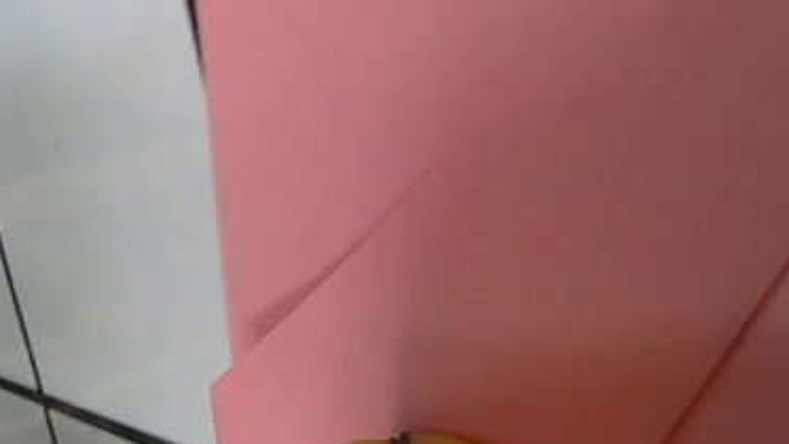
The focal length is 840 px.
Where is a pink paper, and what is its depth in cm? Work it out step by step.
Position in the image: (542, 305)
Endpoints: (514, 100), (746, 317)
Span in the image = √((746 − 514)² + (317 − 100)²) = 318 px
True span ≈ 2.7 cm
Distance from the camera = focal length × true span ÷ span in the image = 840 × 2.7 ÷ 318 = 7.1 cm
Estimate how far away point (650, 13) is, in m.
0.066
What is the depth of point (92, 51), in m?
0.135
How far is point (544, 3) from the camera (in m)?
0.072
